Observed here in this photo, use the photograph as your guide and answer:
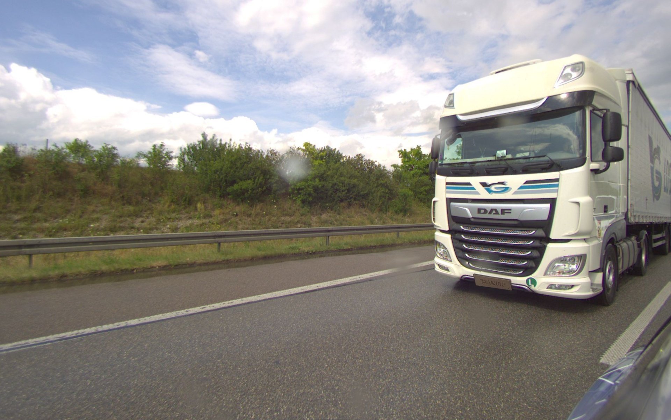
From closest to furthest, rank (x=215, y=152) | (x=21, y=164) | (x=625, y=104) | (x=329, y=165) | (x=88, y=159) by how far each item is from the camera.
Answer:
1. (x=625, y=104)
2. (x=21, y=164)
3. (x=88, y=159)
4. (x=215, y=152)
5. (x=329, y=165)

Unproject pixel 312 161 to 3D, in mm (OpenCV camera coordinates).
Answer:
(-1274, -2991, 24114)

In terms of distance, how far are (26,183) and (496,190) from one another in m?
16.1

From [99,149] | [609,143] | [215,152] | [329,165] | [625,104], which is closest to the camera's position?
[609,143]

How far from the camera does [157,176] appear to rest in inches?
646

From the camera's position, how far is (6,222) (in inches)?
453

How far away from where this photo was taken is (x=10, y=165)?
13078 mm

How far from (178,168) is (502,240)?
14.7 metres

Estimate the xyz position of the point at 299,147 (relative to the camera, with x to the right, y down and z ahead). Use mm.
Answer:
(-2247, -4014, 24994)

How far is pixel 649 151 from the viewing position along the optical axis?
25.6 ft

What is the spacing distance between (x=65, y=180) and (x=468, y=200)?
15593mm

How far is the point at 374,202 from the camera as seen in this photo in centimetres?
2431

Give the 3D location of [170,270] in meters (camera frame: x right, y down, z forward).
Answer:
(-3.81, 1.46, 8.22)

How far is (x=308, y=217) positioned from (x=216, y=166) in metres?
5.57

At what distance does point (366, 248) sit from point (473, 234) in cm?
694

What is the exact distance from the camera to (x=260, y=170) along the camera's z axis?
19.1m

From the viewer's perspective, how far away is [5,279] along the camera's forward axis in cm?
645

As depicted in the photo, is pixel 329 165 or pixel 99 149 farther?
pixel 329 165

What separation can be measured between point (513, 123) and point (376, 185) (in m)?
20.2

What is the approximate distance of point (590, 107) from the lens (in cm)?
482

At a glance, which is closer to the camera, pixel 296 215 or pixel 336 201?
pixel 296 215

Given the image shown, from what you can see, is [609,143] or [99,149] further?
[99,149]

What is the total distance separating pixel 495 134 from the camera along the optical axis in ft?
23.0
